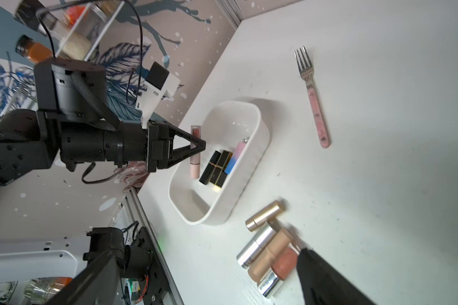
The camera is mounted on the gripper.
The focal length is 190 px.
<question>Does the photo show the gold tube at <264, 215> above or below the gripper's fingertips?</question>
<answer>In the photo, the gold tube at <264, 215> is above the gripper's fingertips.</answer>
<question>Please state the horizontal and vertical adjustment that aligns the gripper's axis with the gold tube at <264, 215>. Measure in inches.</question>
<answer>Move 3.5in to the right and 5.1in down.</answer>
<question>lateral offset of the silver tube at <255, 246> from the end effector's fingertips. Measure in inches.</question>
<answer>Something like 2.8in to the right.</answer>
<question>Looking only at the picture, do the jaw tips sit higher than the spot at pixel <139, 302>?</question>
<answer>Yes.</answer>
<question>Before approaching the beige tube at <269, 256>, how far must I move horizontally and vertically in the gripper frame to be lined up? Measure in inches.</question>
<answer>You'd move 3.4in to the right and 6.2in down.</answer>
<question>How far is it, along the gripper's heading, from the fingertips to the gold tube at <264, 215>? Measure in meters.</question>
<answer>0.165m ahead.</answer>
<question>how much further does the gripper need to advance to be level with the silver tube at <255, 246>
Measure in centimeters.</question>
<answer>Something like 13.5cm.</answer>
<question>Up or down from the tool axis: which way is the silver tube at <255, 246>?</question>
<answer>It's down.</answer>
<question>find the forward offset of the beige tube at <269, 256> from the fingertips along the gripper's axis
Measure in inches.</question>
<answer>4.6in more.</answer>
